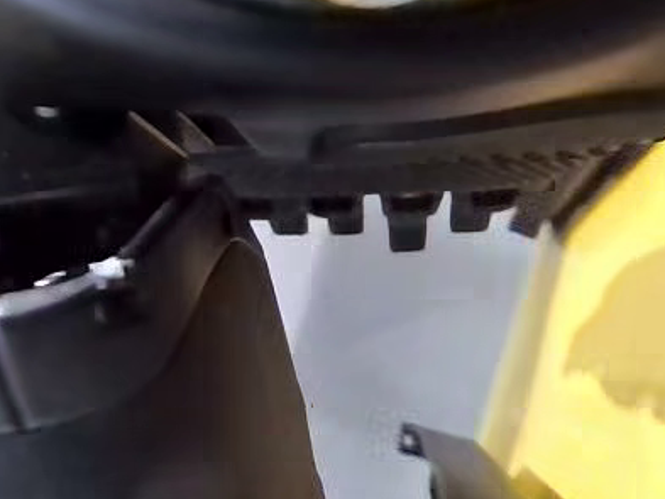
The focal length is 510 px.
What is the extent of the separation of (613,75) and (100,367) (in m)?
0.06

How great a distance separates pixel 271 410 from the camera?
0.07m

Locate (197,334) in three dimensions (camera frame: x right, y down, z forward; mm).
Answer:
(-16, 10, 61)

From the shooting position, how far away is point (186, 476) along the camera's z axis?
0.06 metres

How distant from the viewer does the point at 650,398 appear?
14.2cm

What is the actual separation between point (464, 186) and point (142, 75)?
47 mm

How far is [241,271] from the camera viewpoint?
0.07 meters

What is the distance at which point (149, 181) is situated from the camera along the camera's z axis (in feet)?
0.21

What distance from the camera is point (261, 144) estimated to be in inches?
2.55

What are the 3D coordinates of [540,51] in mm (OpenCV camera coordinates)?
(20, -19, 51)

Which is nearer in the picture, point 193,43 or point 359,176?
point 193,43

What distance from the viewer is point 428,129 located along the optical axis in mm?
60

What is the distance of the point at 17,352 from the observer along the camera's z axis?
0.05 metres

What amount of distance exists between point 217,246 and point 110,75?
0.93 inches

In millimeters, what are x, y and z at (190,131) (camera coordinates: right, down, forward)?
(-18, -15, 63)

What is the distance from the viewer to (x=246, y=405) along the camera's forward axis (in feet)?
0.22

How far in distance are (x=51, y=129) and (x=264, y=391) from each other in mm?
43

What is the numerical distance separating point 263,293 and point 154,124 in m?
0.03
